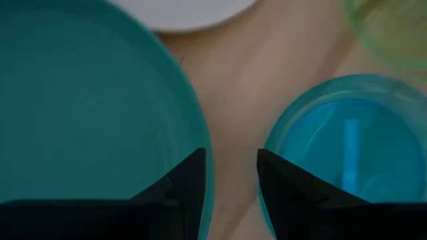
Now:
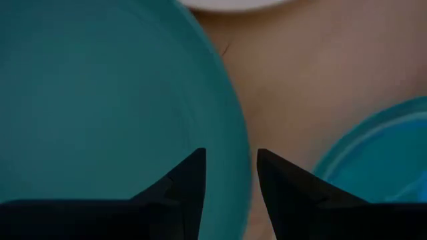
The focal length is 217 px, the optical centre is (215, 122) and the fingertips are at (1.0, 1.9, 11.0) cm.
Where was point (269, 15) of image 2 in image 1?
[211, 34]
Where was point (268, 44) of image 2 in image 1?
[213, 55]
